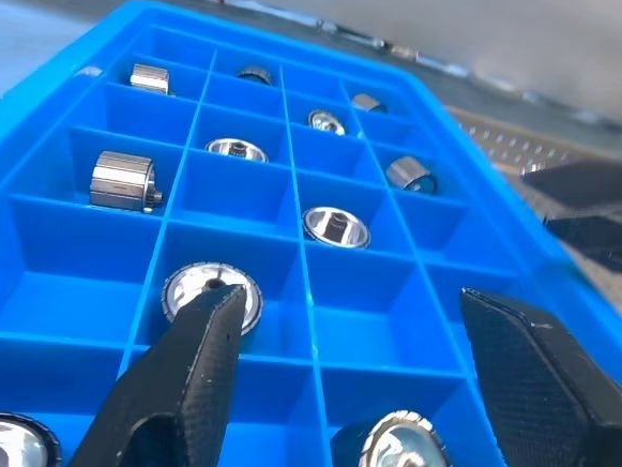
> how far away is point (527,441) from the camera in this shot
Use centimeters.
roughly 7.2 cm
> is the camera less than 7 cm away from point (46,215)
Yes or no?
no
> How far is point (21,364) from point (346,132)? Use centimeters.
roughly 24.5 cm
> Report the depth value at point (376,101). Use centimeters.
roughly 34.4 cm
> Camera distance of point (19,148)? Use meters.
roughly 0.143 m
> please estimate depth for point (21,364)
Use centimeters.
roughly 10.8 cm
